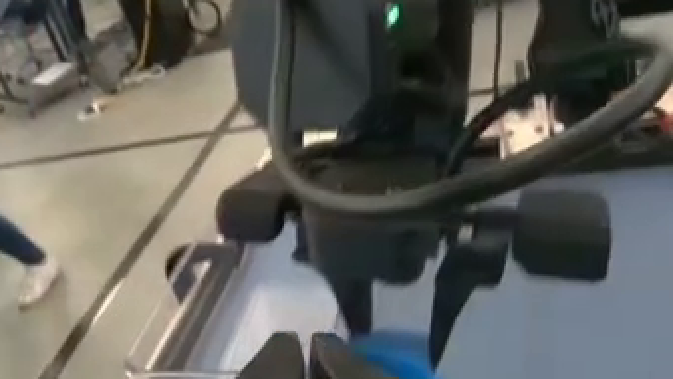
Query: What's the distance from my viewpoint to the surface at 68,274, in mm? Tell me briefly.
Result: The surface at 68,274 appears at a camera distance of 2481 millimetres.
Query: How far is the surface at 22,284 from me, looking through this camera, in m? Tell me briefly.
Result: The surface at 22,284 sits 2.437 metres from the camera.
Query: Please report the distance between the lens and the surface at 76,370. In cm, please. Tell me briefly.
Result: From where the picture was taken, the surface at 76,370 is about 195.6 centimetres away.
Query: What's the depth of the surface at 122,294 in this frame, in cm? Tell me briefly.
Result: Along the camera's viewing axis, the surface at 122,294 is 228.5 centimetres out.
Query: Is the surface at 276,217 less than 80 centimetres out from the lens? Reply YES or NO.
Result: YES
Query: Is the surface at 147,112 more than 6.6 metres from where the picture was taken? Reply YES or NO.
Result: NO
